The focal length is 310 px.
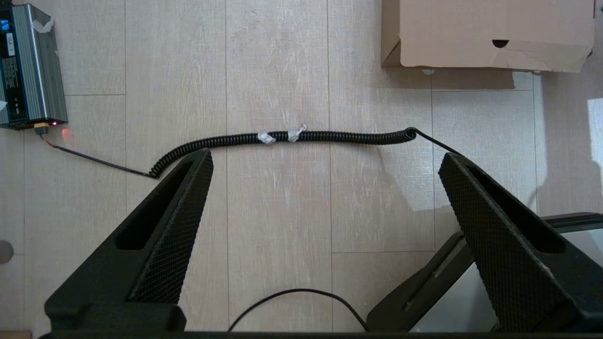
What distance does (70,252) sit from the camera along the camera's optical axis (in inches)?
24.98

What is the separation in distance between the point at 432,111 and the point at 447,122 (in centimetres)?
3.9

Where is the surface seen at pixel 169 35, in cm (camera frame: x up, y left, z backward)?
(28.8, 27.7, -63.5)

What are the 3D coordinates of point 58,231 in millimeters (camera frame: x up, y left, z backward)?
(-123, 510, -635)

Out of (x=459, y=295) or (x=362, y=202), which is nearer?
(x=459, y=295)

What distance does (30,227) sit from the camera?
2.091 ft

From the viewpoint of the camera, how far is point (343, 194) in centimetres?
62.4

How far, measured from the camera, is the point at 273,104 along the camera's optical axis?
0.632 m

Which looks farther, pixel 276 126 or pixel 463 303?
pixel 276 126

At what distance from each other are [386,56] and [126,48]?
532mm

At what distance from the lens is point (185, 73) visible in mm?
634

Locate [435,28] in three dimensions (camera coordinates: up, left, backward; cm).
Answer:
(23.5, -21.6, -49.1)

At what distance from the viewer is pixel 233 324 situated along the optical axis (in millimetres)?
622

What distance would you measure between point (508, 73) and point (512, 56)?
158 mm

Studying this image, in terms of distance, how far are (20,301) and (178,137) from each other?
0.480m

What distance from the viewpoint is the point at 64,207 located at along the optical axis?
0.635 metres

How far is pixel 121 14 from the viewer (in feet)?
2.086

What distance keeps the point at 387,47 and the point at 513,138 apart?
32.1cm

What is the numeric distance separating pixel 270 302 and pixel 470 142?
0.523 m

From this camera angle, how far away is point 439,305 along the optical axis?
417 mm

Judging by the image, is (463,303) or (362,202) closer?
(463,303)
